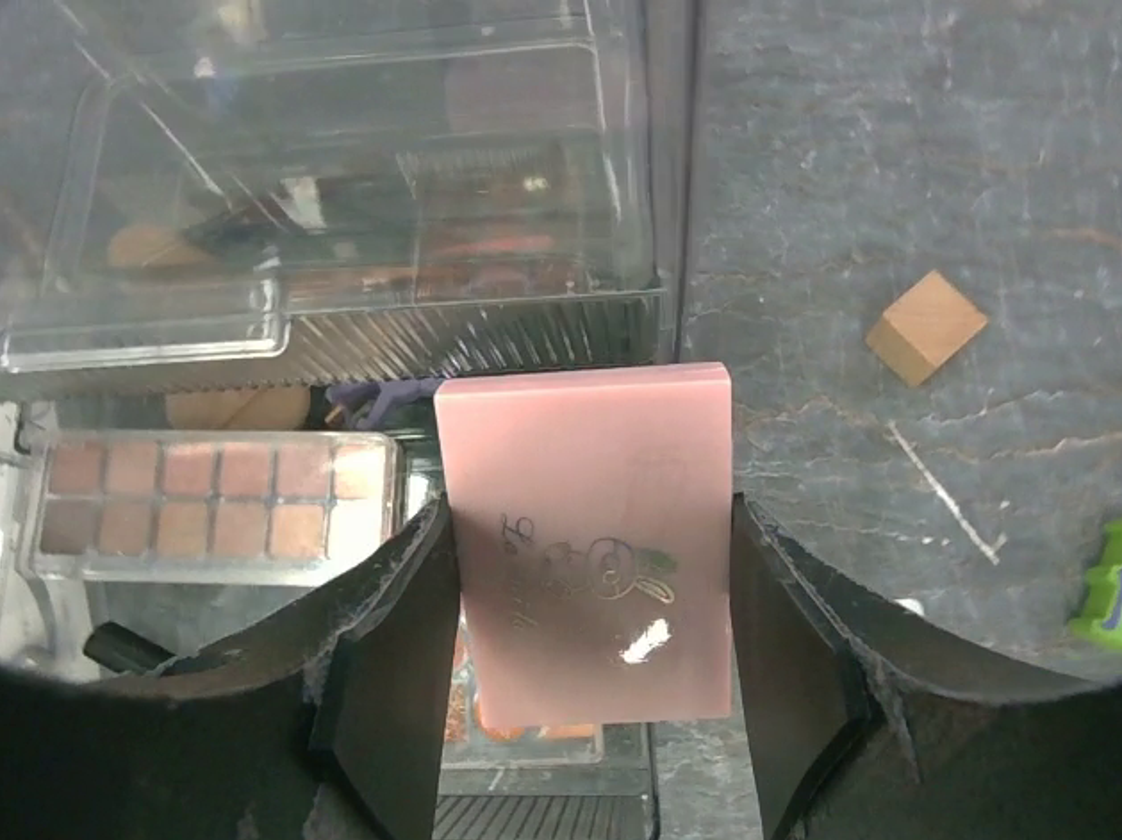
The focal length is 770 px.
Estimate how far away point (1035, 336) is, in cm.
32.6
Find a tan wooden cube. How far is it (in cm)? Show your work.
Pixel: (926, 327)
Edges: (896, 301), (951, 356)
Apparent span = √((951 - 896)² + (356 - 301)²) = 78 px
Actual span ≈ 3.0 cm
Depth = focal length × actual span / apparent span = 770 × 3.0 / 78 = 29.6 cm
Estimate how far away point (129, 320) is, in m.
0.176
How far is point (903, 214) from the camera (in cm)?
34.4
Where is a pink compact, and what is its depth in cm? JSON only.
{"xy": [594, 500], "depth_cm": 14.0}
